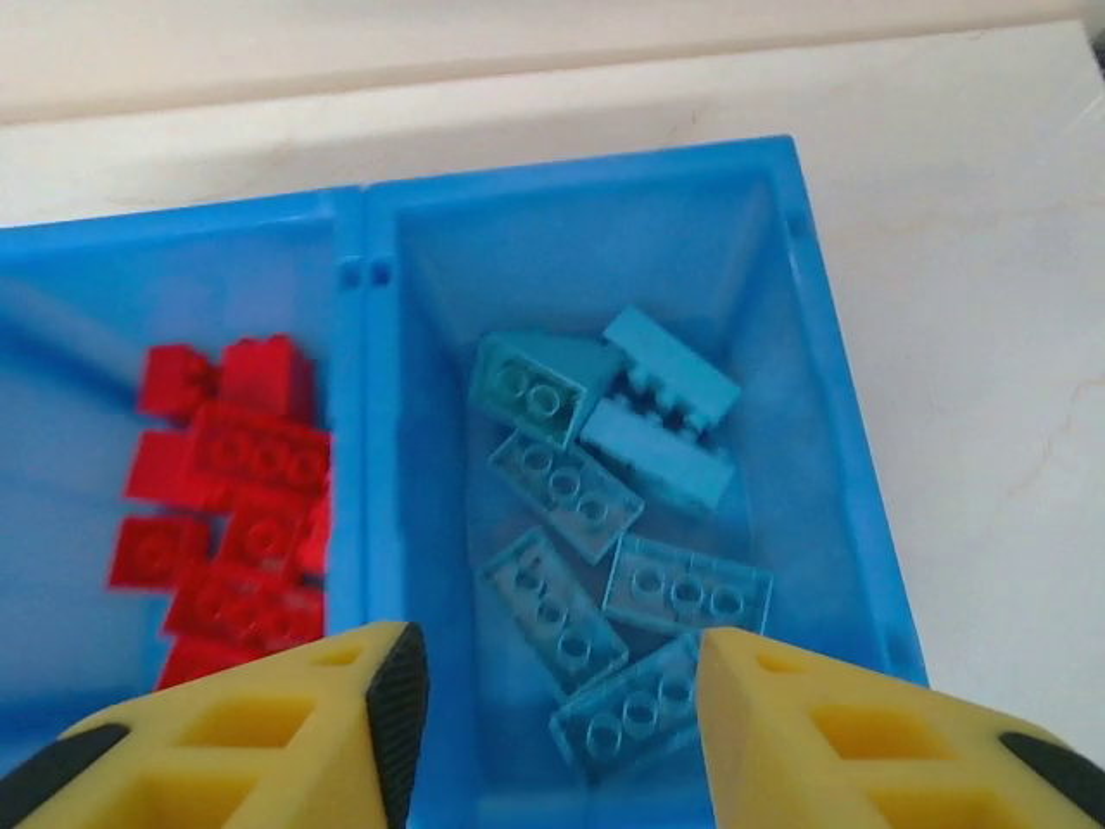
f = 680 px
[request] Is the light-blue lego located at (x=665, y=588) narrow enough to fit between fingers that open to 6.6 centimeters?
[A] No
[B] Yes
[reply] [B] Yes
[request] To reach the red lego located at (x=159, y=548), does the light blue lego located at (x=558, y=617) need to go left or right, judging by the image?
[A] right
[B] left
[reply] [B] left
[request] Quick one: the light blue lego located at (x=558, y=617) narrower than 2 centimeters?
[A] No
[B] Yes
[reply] [A] No
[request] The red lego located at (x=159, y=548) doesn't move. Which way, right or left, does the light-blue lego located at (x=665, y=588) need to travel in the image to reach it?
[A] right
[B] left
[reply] [B] left
